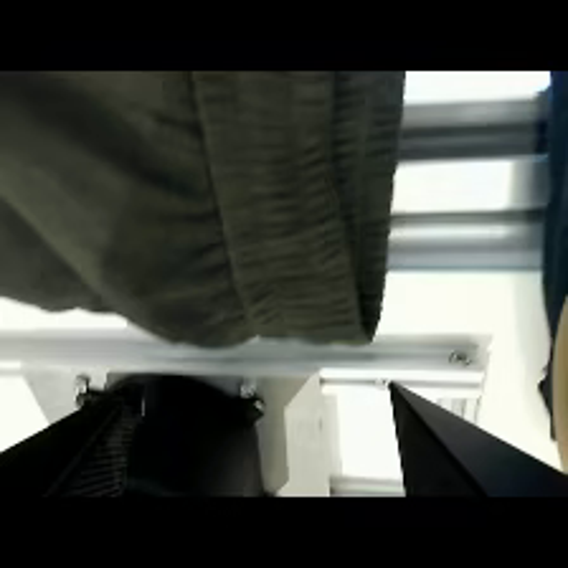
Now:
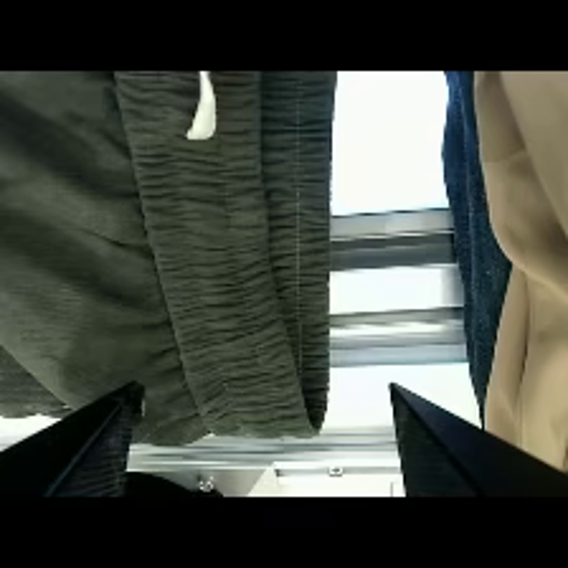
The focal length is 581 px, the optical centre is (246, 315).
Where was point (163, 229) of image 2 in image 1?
[212, 105]
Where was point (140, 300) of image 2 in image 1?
[185, 189]
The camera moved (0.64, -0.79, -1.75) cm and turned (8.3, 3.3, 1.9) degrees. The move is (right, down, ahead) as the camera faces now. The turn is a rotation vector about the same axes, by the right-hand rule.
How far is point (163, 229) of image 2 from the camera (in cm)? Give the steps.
Match in image 1: (212, 105)
Lens distortion: small
Without the rotation = (212, 105) rotated by (-8.3, -3.3, -1.9) degrees = (175, 197)
Disparity in y = 197 − 229 = -32 px
Pixels from centre = 197 − 315 = -118 px
Depth = (focal length × move down − pixels from centre × move ahead) ÷ disparity = (581 × (-0.79) − (-118) × (-1.75)) ÷ (-32) = (-458.99 − 206.5) ÷ (-32) = -665.49 ÷ (-32) = 20.8 cm
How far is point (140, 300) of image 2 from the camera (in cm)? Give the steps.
Match in image 1: (185, 189)
Lens distortion: small
Without the rotation = (185, 189) rotated by (-8.3, -3.3, -1.9) degrees = (150, 277)
Disparity in y = 277 − 300 = -23 px
Pixels from centre = 277 − 315 = -38 px
Depth = (focal length × move down − pixels from centre × move ahead) ÷ disparity = (581 × (-0.79) − (-38) × (-1.75)) ÷ (-23) = (-458.99 − 66.5) ÷ (-23) = -525.49 ÷ (-23) = 22.8 cm
